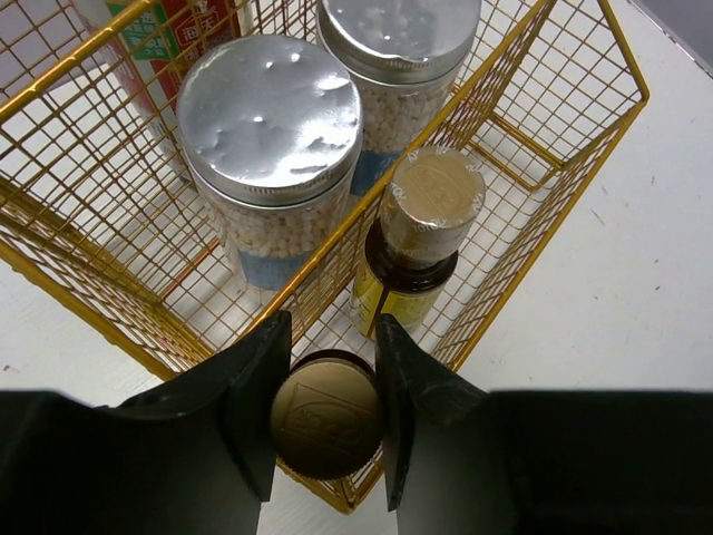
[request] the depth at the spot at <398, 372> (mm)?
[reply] 93 mm.
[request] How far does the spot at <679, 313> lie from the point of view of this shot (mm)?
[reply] 326 mm.
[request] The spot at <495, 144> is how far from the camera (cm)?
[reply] 34.9 cm.
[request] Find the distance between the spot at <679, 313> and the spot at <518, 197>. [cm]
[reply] 14.7 cm.
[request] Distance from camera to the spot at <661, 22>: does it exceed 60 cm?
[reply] No.
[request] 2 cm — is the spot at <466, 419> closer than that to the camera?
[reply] No.
